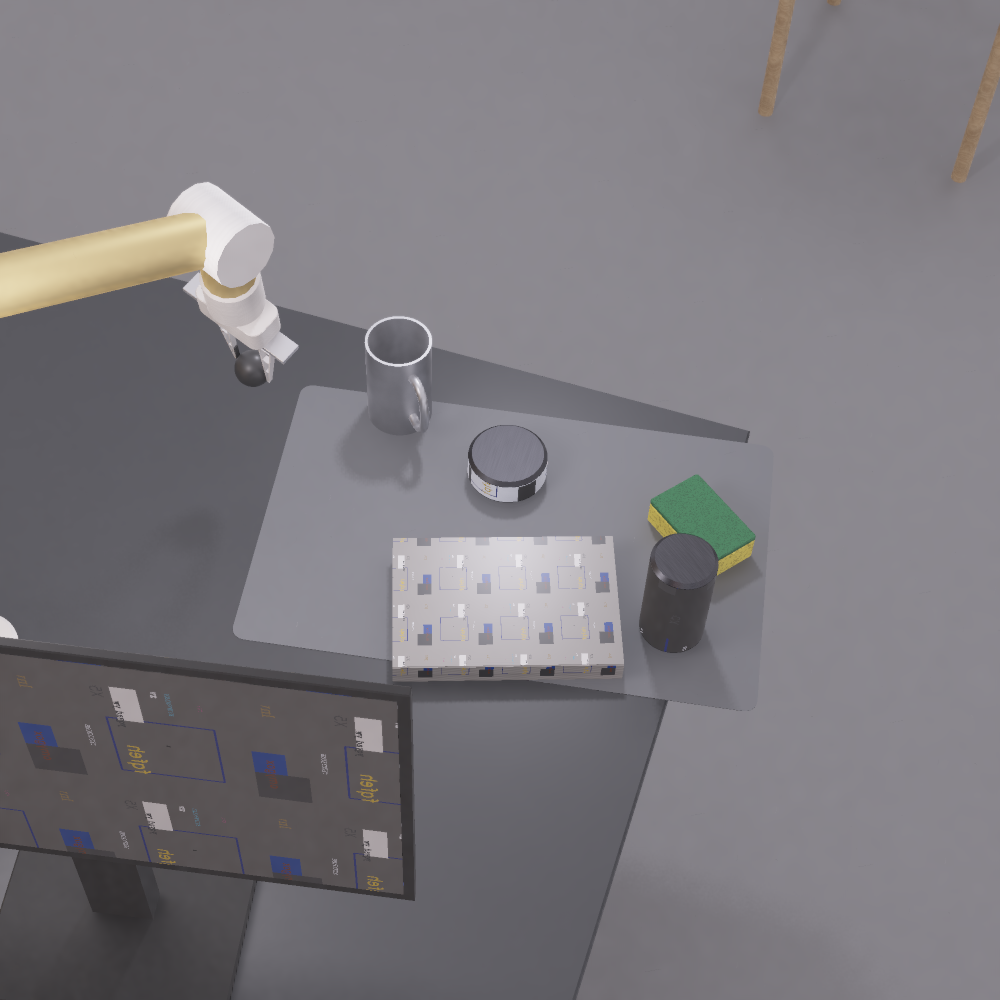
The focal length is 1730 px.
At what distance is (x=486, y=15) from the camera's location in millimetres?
3407

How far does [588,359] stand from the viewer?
2870 millimetres

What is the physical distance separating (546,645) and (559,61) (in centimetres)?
190.4

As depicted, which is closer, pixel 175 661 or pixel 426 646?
pixel 175 661

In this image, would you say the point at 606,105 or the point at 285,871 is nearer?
the point at 285,871

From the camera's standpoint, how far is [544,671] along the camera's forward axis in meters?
1.698

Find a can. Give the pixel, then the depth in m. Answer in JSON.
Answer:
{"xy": [507, 463], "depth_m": 1.828}

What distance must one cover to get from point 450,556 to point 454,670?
13.2cm

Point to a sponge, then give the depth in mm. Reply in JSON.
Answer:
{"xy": [702, 520], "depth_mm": 1790}

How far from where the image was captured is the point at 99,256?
1.414 metres

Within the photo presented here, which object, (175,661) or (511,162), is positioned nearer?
(175,661)

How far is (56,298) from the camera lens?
55.30 inches

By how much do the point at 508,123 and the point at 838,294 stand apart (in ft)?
2.322

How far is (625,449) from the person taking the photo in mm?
1890

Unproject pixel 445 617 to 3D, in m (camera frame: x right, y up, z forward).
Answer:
(-0.054, -0.117, 1.720)

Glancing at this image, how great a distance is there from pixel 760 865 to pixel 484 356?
3.224ft

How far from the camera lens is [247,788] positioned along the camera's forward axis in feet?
4.224

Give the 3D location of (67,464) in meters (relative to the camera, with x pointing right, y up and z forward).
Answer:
(-0.465, 0.038, 1.855)

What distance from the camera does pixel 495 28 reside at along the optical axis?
3.383 m
